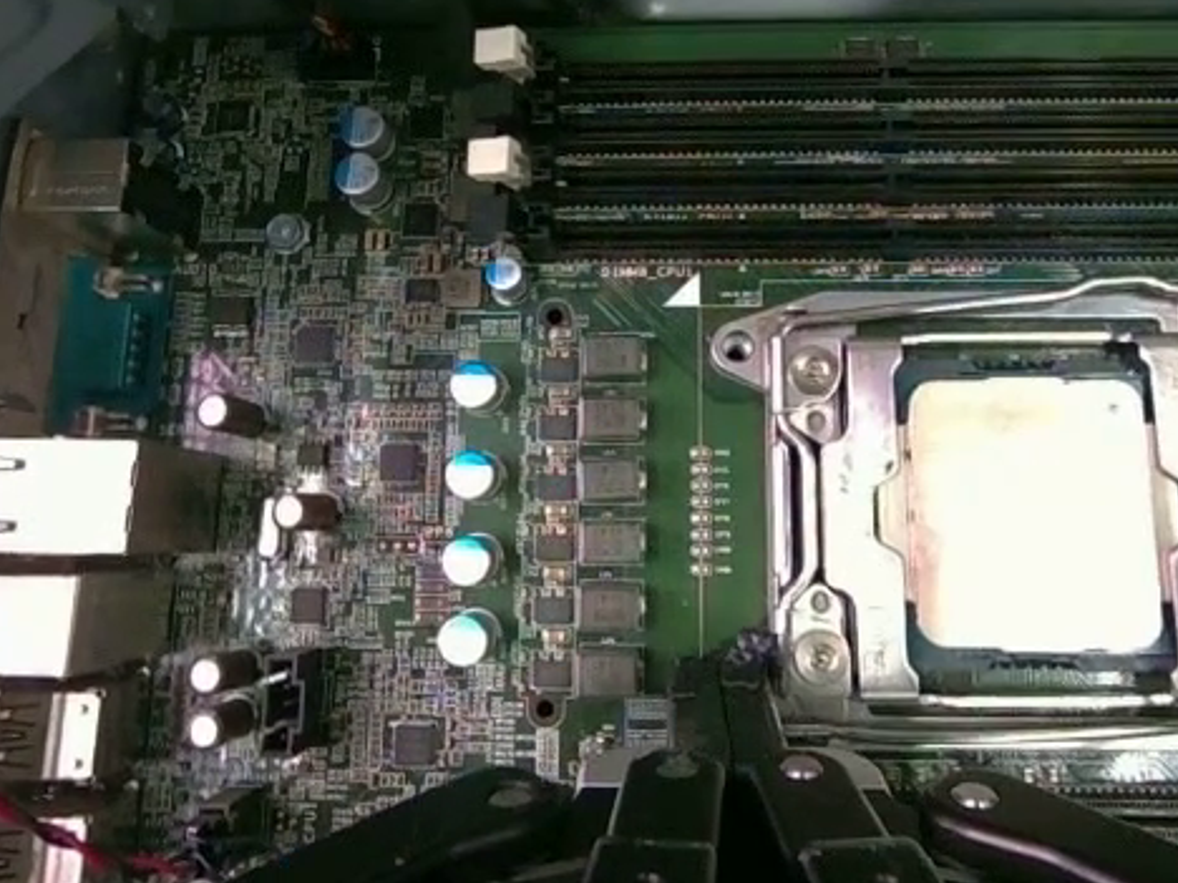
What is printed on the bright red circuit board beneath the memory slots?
The circuit board is green, not red.
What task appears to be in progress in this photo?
A robotic gripper appears to be working on a computer motherboard near its processor socket.
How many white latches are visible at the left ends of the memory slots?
Two white latches are visible at the left ends of the memory slots.
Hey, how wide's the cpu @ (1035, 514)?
40 mm
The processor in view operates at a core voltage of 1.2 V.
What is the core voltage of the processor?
The core voltage of the processor is 1.2 V.
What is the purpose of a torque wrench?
A torque wrench is used to tighten a fastener to a specified torque.
